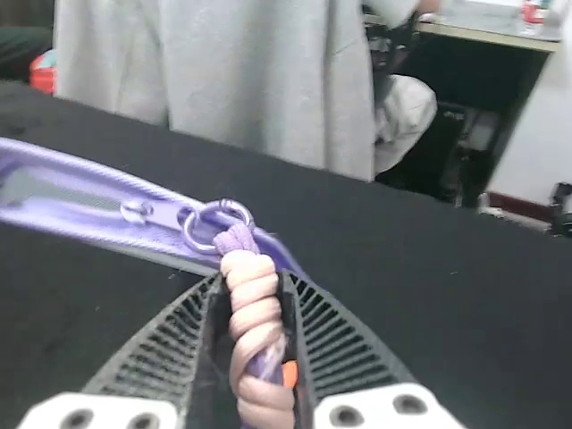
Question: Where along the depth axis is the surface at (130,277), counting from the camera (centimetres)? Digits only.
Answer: 31.9

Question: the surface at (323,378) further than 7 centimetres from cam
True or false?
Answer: True

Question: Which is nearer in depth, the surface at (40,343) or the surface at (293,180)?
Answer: surface at (40,343)

